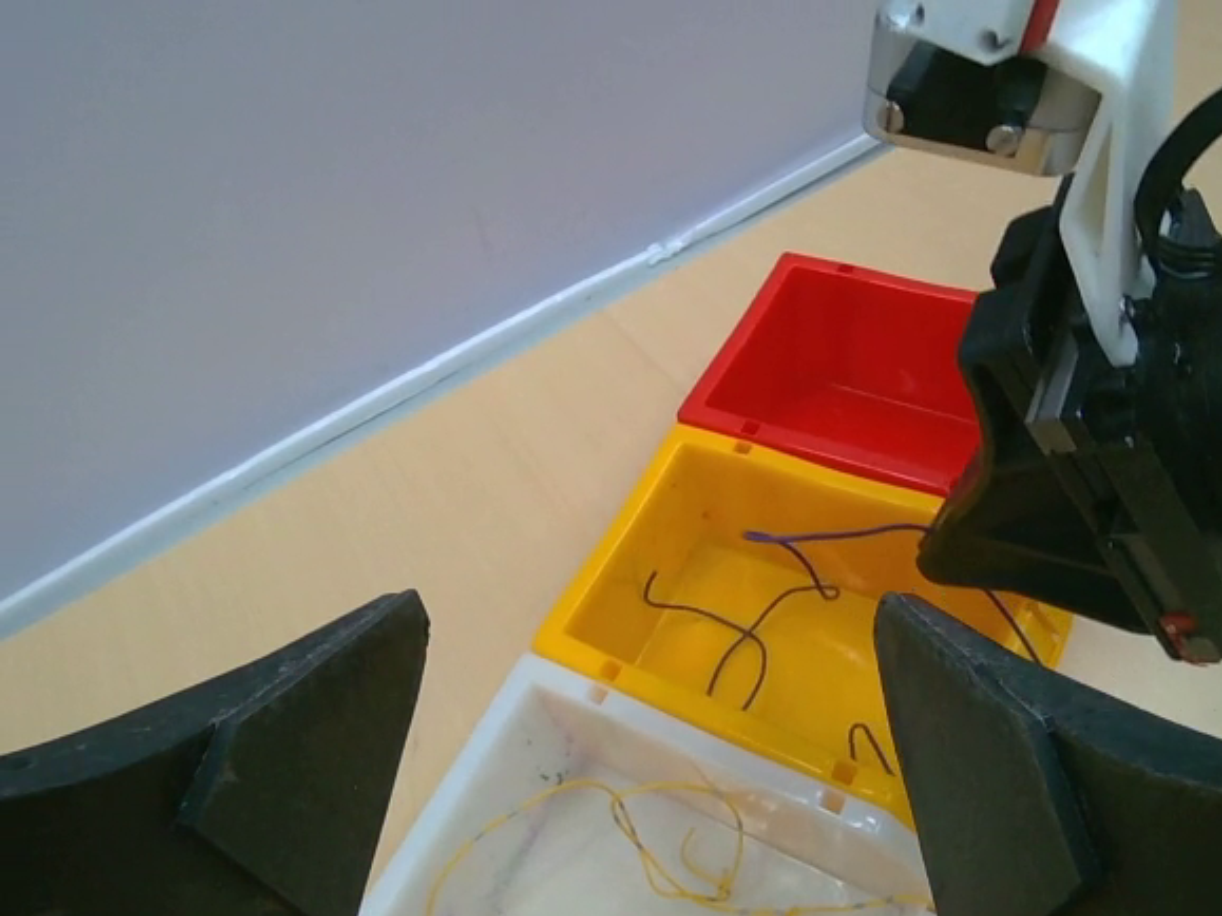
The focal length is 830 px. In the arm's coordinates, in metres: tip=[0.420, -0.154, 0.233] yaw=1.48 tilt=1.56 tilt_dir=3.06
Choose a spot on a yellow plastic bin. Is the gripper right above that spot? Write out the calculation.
Yellow plastic bin: at (710, 486)
Going straight down, the gripper lands at: (758, 903)
Gap right in the image ≈ -0.008 m
Gap up in the image ≈ 0.165 m
Image right, in the arm's axes = (cos(yaw), sin(yaw)) = (cos(1.48), sin(1.48)) = (0.091, 0.996)
Image up, in the arm's axes = (-sin(yaw), cos(yaw)) = (-0.996, 0.091)
Move = gap right × image right + gap up × image up = -0.008 × (0.091, 0.996) + 0.165 × (-0.996, 0.091) = (-0.165, 0.007) m
Target = tip + move = (0.420, -0.154) + (-0.165, 0.007) = (0.255, -0.147) m
Distance to move = √((-0.165)² + 0.007²) = 0.165 m
Lined up (within 0.02 m)? 0.165 ≥ 0.02, so no
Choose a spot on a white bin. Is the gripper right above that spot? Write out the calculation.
White bin: at (545, 912)
Going straight down, the gripper lands at: (758, 903)
Gap right in the image ≈ -0.084 m
Gap up in the image ≈ -0.001 m
Image right, in the arm's axes = (cos(yaw), sin(yaw)) = (cos(1.48), sin(1.48)) = (0.091, 0.996)
Image up, in the arm's axes = (-sin(yaw), cos(yaw)) = (-0.996, 0.091)
Move = gap right × image right + gap up × image up = -0.084 × (0.091, 0.996) + (-0.001) × (-0.996, 0.091) = (-0.007, -0.084) m
Target = tip + move = (0.420, -0.154) + (-0.007, -0.084) = (0.413, -0.238) m
Distance to move = √((-0.007)² + (-0.084)²) = 0.084 m
Lined up (within 0.02 m)? 0.084 ≥ 0.02, so no
